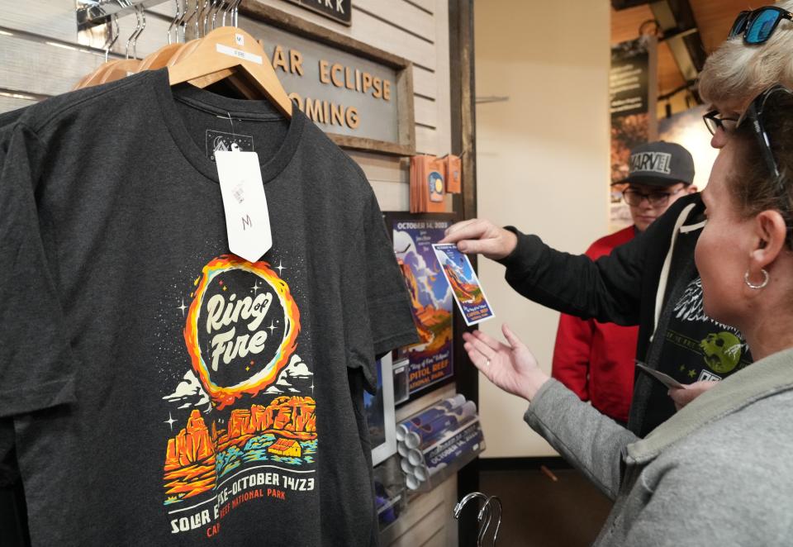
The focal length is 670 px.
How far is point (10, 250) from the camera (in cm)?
66.7
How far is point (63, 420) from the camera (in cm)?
69.1
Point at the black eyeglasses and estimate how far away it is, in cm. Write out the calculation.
Pixel: (649, 197)
Edge pixels: (622, 197), (684, 187)
Apparent span = √((684 − 622)² + (197 − 187)²) = 63 px
Real span ≈ 16.7 cm
Distance from the camera = focal length × real span ÷ apparent span = 670 × 16.7 ÷ 63 = 177.6 cm
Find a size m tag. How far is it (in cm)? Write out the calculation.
Pixel: (244, 204)
Edge pixels: (235, 152), (254, 261)
Apparent span = √((254 − 235)² + (261 − 152)²) = 111 px
Real span ≈ 13.6 cm
Distance from the camera = focal length × real span ÷ apparent span = 670 × 13.6 ÷ 111 = 82.1 cm
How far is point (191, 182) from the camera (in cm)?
79.7
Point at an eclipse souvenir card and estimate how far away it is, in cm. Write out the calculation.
Pixel: (463, 283)
Edge pixels: (443, 243), (482, 321)
Apparent span = √((482 − 443)² + (321 − 243)²) = 87 px
Real span ≈ 14.7 cm
Distance from the camera = focal length × real span ÷ apparent span = 670 × 14.7 ÷ 87 = 113.2 cm
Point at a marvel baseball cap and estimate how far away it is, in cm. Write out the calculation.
Pixel: (660, 164)
Edge pixels: (628, 165), (693, 164)
Apparent span = √((693 − 628)² + (165 − 164)²) = 65 px
Real span ≈ 17.0 cm
Distance from the camera = focal length × real span ÷ apparent span = 670 × 17.0 ÷ 65 = 175.2 cm
